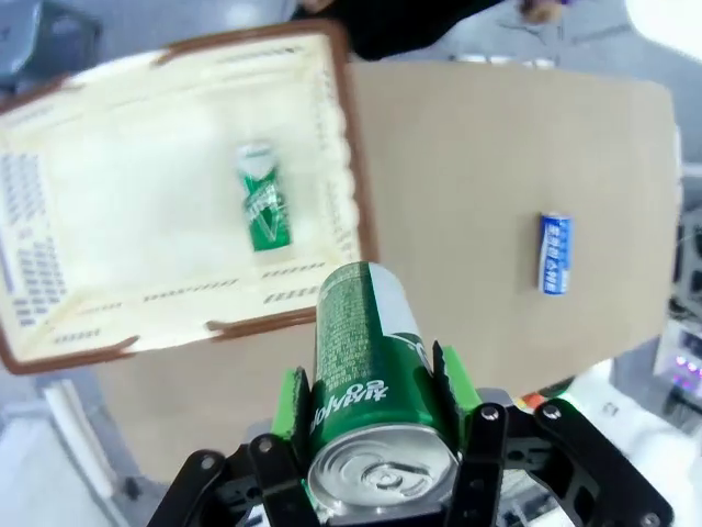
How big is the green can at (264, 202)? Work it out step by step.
True size ≈ 12.8 cm
Edges: (252, 142), (273, 248)
Size in the image = √((273 - 252)² + (248 - 142)²) = 108 px
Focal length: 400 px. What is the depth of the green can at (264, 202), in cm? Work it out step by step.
Distance from the camera = focal length · true size / size in the image = 400 · 12.8 / 108 = 47.4 cm
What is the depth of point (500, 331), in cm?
63.5
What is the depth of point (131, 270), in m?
0.474
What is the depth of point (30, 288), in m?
0.342
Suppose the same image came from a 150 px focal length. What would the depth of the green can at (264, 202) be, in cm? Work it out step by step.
Distance from the camera = focal length · true size / size in the image = 150 · 12.8 / 108 = 17.8 cm
